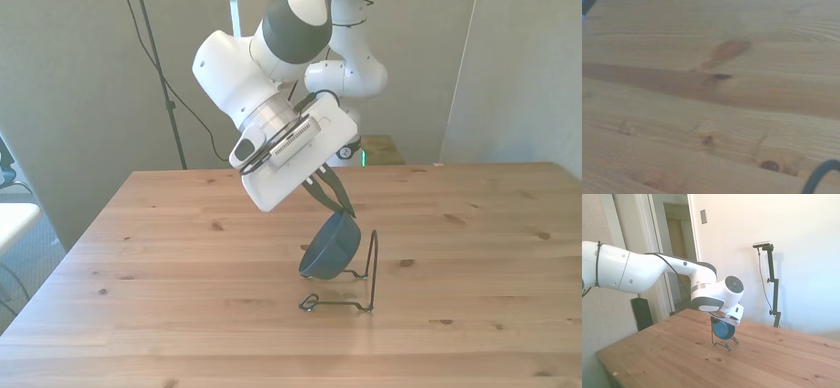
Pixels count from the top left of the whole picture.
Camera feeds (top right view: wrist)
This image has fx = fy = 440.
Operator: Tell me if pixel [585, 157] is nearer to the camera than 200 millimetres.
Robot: No
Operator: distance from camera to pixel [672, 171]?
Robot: Roughly 42 centimetres
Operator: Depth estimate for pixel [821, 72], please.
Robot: Roughly 40 centimetres
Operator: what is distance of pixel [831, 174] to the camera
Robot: Roughly 33 centimetres
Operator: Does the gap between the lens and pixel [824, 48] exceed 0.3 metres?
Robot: Yes
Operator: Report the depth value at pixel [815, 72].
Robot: Roughly 40 centimetres
